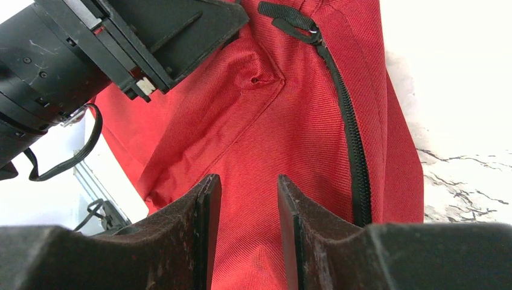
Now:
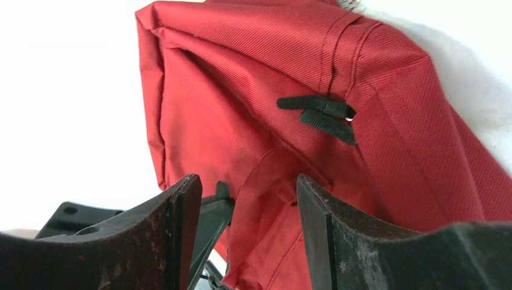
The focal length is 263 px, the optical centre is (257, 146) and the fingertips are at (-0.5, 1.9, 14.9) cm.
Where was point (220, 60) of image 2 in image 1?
out of view
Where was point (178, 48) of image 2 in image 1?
out of view
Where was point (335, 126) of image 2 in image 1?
[300, 34]
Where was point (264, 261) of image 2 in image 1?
[190, 167]
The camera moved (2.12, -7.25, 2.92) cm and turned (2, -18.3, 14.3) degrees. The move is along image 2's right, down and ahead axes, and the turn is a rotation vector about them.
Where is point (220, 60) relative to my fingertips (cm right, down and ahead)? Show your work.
Match in image 1: out of view, so can't triangulate
Depth by eye: about 19.0 cm
Right of the camera = (x - centre x) * depth / focal length = (220 - 257) * 19.0 / 263 = -2.7 cm
Down from the camera = (y - centre y) * depth / focal length = (60 - 146) * 19.0 / 263 = -6.2 cm
From the fingertips = (right, down, depth) - fingertips = (-2.7, -6.2, 19.0) - (-0.5, 1.9, 14.9) = (-2.2, -8.1, 4.1) cm
Is that point where the fingertips would close? no
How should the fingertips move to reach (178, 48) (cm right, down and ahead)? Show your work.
Match in image 1: out of view, so can't triangulate
Depth by eye: about 22.0 cm
Right of the camera = (x - centre x) * depth / focal length = (178 - 257) * 22.0 / 263 = -6.6 cm
Down from the camera = (y - centre y) * depth / focal length = (48 - 146) * 22.0 / 263 = -8.2 cm
From the fingertips = (right, down, depth) - fingertips = (-6.6, -8.2, 22.0) - (-0.5, 1.9, 14.9) = (-6.1, -10.1, 7.1) cm
Is that point where the fingertips would close? no
